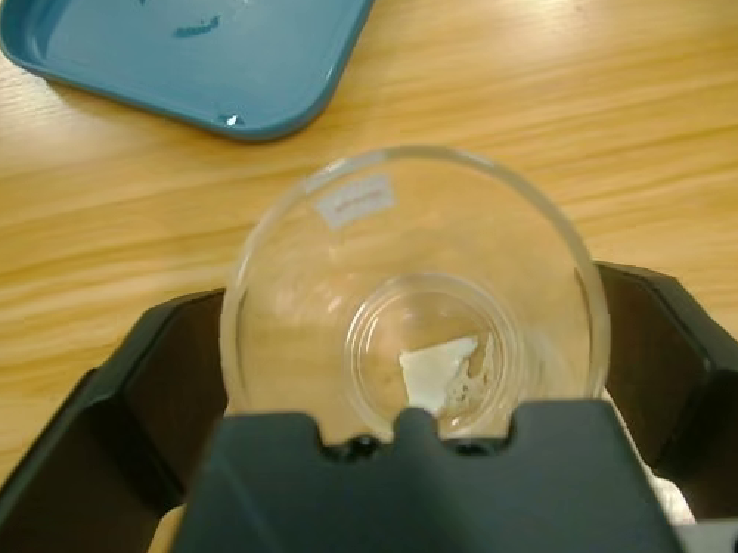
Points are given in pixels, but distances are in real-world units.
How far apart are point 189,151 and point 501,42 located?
139mm

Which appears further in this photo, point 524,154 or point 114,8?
point 114,8

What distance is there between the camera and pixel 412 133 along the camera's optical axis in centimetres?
18.5

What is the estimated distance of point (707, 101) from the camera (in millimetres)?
165

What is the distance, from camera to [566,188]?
0.547 feet

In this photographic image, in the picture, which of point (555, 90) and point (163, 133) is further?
point (163, 133)

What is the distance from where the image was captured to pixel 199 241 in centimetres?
19.0

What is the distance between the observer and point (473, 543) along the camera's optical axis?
4.1 cm

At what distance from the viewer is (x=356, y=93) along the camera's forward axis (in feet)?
0.636

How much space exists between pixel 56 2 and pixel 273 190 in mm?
157

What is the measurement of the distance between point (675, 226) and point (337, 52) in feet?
0.484

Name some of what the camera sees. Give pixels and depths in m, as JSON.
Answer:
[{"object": "white scrap", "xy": [437, 373], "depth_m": 0.155}]

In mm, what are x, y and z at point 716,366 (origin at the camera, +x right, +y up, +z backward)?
(56, -14, -65)

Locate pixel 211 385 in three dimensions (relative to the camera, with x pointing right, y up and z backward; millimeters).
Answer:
(-35, -25, -101)

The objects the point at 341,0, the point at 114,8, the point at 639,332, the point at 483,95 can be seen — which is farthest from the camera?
the point at 114,8

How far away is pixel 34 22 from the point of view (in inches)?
9.18

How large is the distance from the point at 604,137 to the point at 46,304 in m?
0.237

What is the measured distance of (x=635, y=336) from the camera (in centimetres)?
8.7
